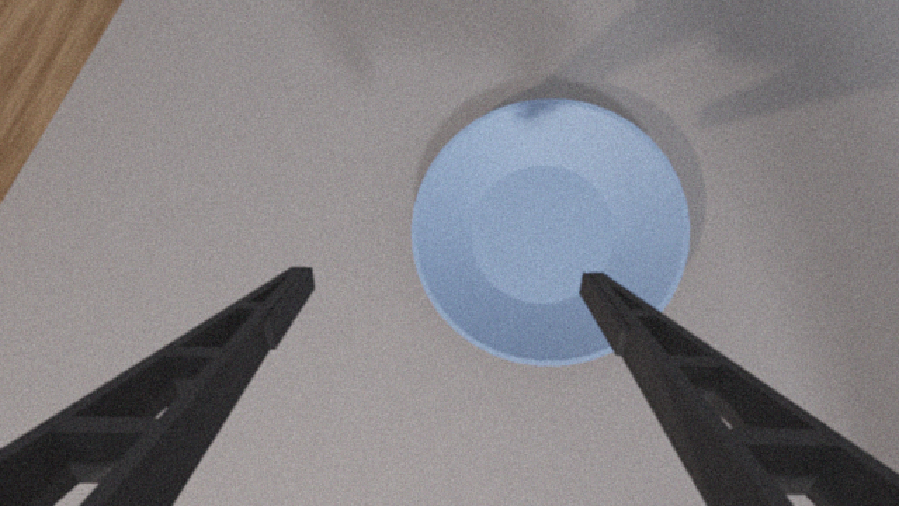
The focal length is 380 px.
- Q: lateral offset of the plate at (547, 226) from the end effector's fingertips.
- Right: 6.3 cm.
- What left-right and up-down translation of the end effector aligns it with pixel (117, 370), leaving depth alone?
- Left: 26.2 cm and down: 14.5 cm.
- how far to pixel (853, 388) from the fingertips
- 24.0 cm.
